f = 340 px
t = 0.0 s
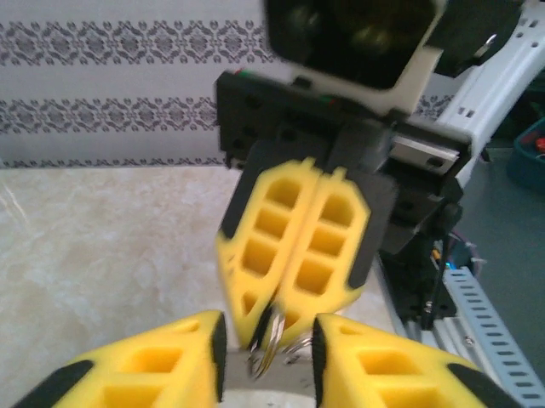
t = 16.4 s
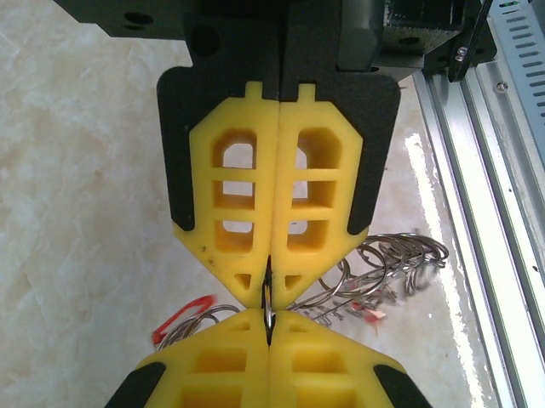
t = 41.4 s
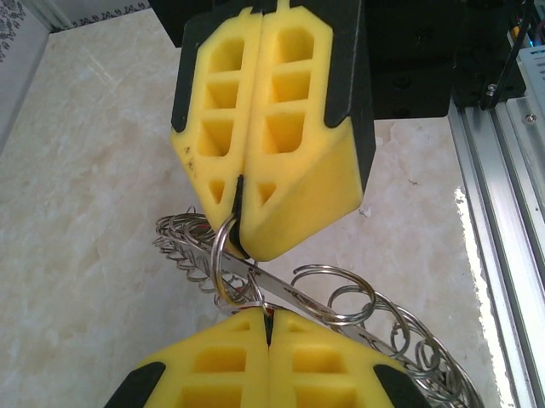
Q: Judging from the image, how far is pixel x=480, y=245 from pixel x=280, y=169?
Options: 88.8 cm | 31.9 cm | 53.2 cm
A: 31.9 cm
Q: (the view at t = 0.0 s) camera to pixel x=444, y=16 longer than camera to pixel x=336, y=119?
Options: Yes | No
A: No
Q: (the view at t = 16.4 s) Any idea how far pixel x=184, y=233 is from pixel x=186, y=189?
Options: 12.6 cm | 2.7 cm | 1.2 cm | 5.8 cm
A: 1.2 cm
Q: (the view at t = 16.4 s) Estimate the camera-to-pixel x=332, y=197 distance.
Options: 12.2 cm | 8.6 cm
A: 8.6 cm
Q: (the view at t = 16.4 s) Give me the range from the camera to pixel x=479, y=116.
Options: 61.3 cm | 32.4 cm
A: 32.4 cm
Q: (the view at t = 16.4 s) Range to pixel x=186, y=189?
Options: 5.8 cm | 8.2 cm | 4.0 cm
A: 8.2 cm
